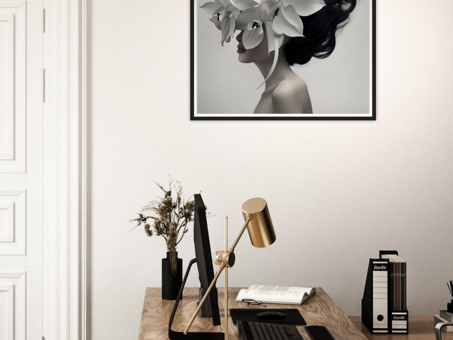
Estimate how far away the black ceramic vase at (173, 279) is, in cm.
314.3
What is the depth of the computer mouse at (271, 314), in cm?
276.4
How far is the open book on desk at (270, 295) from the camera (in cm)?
308.6
